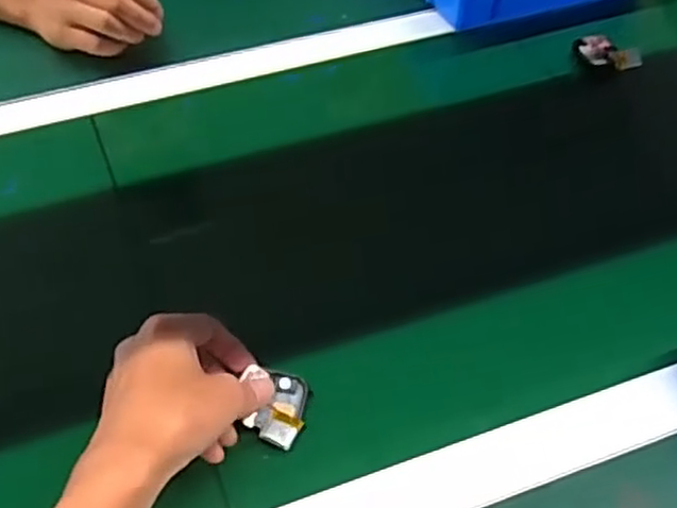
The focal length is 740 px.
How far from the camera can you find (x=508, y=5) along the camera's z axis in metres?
0.743

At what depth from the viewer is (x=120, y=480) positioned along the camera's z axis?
12.06 inches

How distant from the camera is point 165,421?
1.110 feet

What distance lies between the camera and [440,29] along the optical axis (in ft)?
2.448

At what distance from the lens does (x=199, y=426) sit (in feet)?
1.137

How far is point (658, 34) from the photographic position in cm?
213.9

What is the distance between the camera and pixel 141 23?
0.672 meters

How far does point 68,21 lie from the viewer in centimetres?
65.0

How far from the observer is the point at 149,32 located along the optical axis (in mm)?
681
